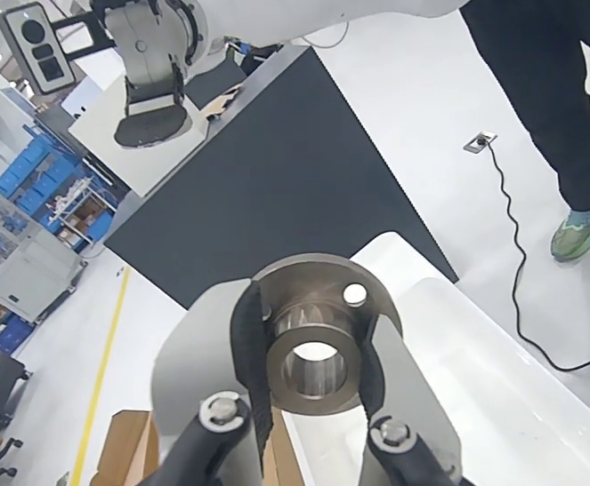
[INFO] distance camera to point x=501, y=182: 1.8 metres
[INFO] point x=432, y=413 depth from viewpoint: 0.1 metres
[INFO] nearest to cam (the flanged metal bushing located at x=315, y=362|point x=487, y=244): The flanged metal bushing located at x=315, y=362
[INFO] depth separation point x=96, y=451 to point x=32, y=418: 1.1 metres
[INFO] point x=53, y=480 observed depth: 2.4 metres
[INFO] point x=443, y=99 z-depth: 2.7 metres
[INFO] direct distance point x=487, y=244–the flanged metal bushing located at x=315, y=362: 1.6 metres
[INFO] point x=501, y=182 ↔ point x=53, y=480 distance: 3.0 metres
